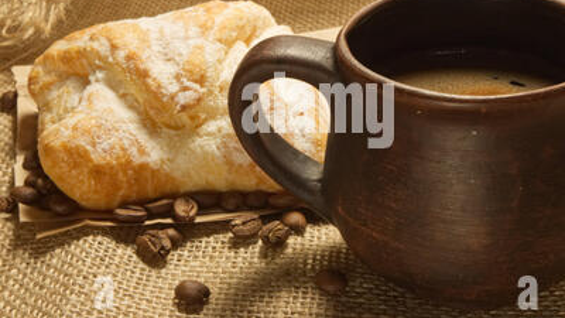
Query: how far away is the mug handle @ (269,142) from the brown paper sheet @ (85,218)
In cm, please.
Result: 10 cm
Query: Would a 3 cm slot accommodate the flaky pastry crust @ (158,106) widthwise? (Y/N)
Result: N
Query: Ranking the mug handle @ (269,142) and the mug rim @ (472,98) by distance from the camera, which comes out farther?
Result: The mug handle
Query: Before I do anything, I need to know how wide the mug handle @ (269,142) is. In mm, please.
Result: 33 mm
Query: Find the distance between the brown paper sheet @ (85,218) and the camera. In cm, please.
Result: 51 cm
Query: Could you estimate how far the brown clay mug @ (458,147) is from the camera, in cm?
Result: 39 cm
